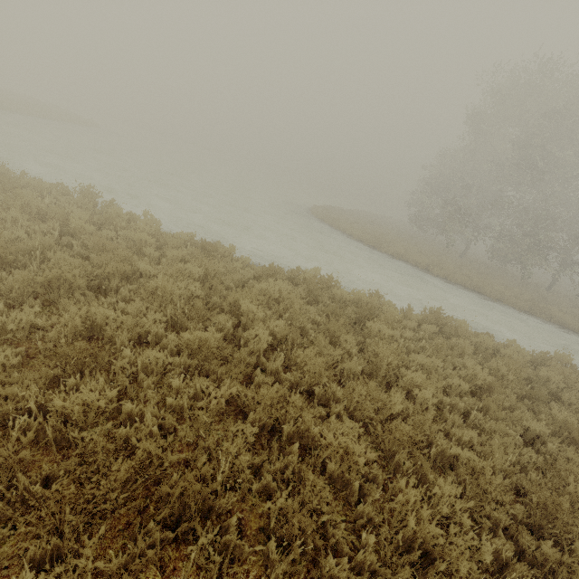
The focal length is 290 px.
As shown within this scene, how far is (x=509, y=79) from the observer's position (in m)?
23.2

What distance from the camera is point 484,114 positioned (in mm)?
24812

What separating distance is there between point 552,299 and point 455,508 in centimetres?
2687

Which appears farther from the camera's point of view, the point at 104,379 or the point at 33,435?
the point at 104,379

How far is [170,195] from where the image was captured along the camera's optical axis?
54.2 ft

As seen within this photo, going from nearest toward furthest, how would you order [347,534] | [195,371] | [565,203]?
[347,534], [195,371], [565,203]

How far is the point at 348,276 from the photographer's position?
1290cm

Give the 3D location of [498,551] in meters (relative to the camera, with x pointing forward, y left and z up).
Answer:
(3.36, -2.42, -3.04)

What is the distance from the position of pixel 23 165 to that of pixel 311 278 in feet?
45.4

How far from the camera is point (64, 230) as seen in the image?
7.40 meters

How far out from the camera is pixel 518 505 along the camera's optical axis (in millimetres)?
4000

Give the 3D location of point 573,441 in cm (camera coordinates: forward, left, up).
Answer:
(546, -535, -288)

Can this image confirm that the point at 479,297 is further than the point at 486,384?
Yes

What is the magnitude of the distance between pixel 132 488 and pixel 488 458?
5119mm

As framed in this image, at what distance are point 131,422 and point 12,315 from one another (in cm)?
228

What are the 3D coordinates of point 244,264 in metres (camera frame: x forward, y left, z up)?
(9.01, 1.39, 0.77)

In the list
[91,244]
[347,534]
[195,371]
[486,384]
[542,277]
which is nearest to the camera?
[347,534]

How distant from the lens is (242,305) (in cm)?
583

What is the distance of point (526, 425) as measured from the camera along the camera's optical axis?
5707 millimetres

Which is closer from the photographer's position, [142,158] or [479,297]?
[479,297]

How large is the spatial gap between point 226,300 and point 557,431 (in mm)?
7423

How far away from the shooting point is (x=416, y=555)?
292 cm
